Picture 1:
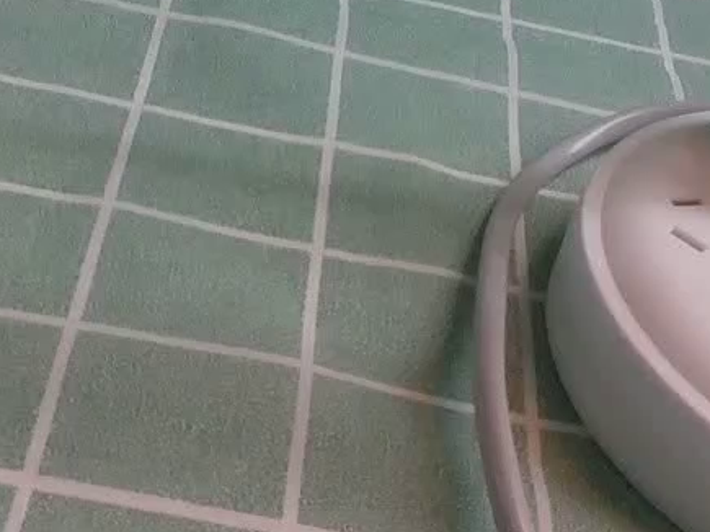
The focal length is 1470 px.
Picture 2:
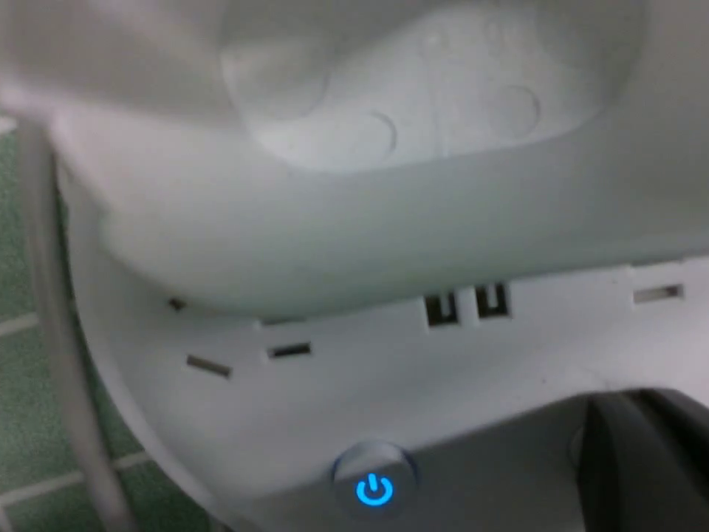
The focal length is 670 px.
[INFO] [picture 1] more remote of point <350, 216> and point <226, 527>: Point <350, 216>.
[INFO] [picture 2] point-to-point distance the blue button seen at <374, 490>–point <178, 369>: 0.04m.
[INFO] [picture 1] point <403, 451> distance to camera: 0.29m.
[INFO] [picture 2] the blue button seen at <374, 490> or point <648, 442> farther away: The blue button seen at <374, 490>.
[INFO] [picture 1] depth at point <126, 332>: 0.30m.
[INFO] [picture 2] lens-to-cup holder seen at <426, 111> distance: 0.11m.
